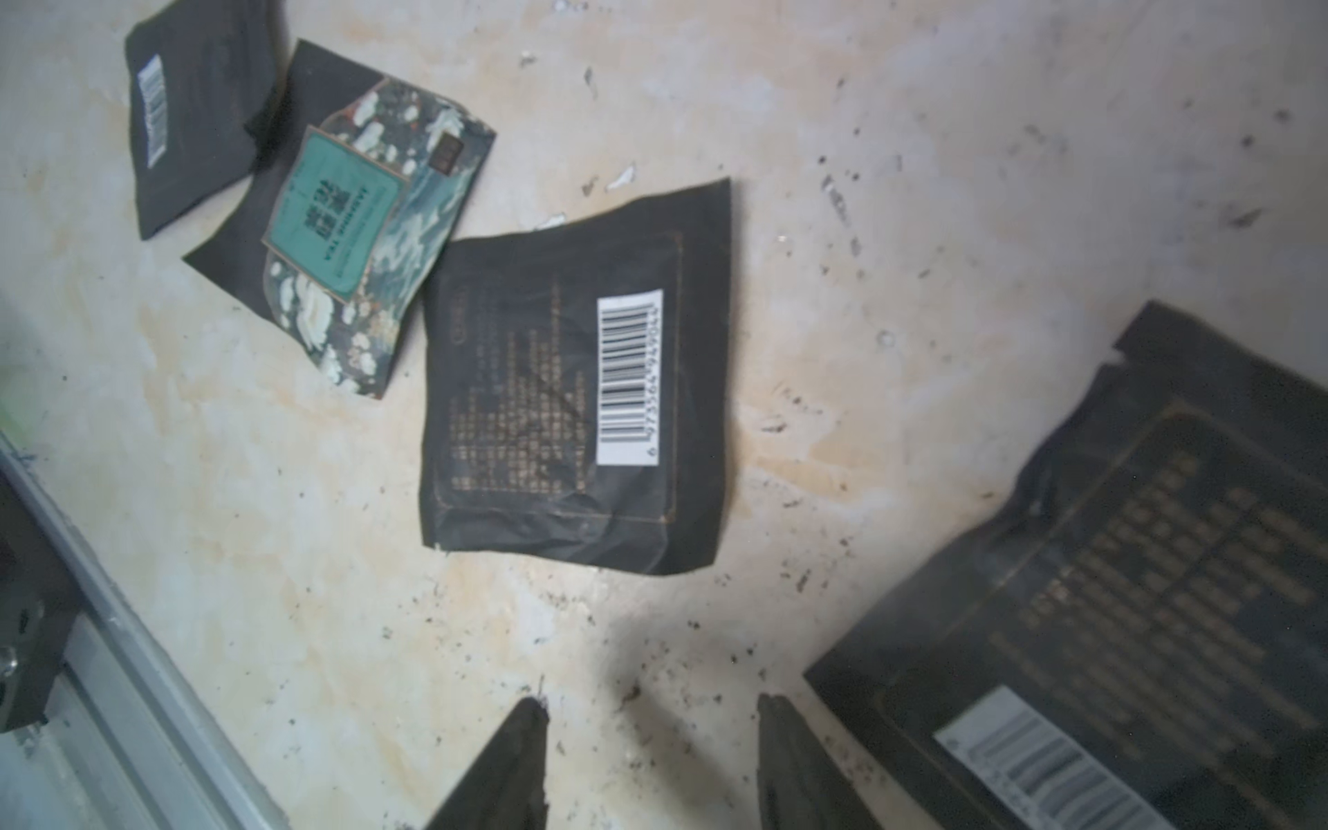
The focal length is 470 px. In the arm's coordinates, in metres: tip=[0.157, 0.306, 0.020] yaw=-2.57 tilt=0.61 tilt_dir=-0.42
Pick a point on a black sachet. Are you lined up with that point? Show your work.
Black sachet: pixel (1115, 575)
Spot straight below the gripper: (671, 688)
Gap right in the image ≈ 0.077 m
Gap up in the image ≈ 0.030 m
Image right, in the arm's axes = (cos(yaw), sin(yaw)) = (cos(-2.57), sin(-2.57)) = (-0.841, -0.541)
Image up, in the arm's axes = (-sin(yaw), cos(yaw)) = (0.541, -0.841)
Move = gap right × image right + gap up × image up = 0.077 × (-0.841, -0.541) + 0.030 × (0.541, -0.841) = (-0.049, -0.067) m
Goal = tip + move = (0.157, 0.306) + (-0.049, -0.067) = (0.108, 0.239) m
Length of the move = √((-0.049)² + (-0.067)²) = 0.083 m
Lined up (within 0.02 m)? 0.083 ≥ 0.02, so no
